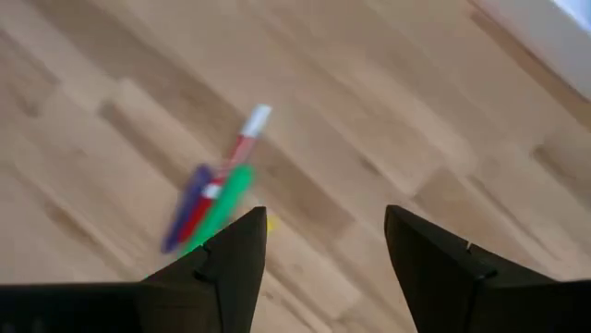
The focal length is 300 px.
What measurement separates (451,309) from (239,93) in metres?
0.22

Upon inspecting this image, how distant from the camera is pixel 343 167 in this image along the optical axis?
250mm

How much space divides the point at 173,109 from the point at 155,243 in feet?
0.40

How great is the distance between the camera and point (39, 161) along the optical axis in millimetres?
267

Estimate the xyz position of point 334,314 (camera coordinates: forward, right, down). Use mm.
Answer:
(262, 31, 129)

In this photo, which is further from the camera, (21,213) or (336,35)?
(21,213)

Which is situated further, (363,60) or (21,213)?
(21,213)

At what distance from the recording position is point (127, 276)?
27.2 centimetres

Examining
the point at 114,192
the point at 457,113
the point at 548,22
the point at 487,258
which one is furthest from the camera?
the point at 114,192

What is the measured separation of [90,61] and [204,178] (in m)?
0.14

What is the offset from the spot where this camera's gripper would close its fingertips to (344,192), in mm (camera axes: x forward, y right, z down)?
(143, 27, 3)

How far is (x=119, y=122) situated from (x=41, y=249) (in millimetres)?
143

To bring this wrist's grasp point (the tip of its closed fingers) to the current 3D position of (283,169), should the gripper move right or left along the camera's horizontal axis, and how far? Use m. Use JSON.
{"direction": "left", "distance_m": 0.024}

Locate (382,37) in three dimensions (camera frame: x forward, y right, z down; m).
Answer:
(0.238, 0.066, -0.104)

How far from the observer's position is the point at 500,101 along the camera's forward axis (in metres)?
0.24

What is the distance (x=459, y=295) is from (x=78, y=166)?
309 millimetres

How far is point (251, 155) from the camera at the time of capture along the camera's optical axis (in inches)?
10.01

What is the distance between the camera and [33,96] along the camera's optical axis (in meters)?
0.26

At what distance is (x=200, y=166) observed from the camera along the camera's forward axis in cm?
25.8

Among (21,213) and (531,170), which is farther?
(21,213)

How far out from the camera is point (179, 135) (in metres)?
0.26

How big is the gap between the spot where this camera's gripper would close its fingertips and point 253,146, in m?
0.16

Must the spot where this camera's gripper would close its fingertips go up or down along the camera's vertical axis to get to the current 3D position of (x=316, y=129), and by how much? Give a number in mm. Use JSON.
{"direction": "up", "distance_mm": 50}

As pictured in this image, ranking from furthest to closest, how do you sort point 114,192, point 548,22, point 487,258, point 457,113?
point 114,192, point 457,113, point 548,22, point 487,258

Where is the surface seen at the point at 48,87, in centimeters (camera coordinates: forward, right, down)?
(26.0, -22.1, -7.0)

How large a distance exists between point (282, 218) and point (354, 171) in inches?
2.88

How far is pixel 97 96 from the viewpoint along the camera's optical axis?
0.847 feet
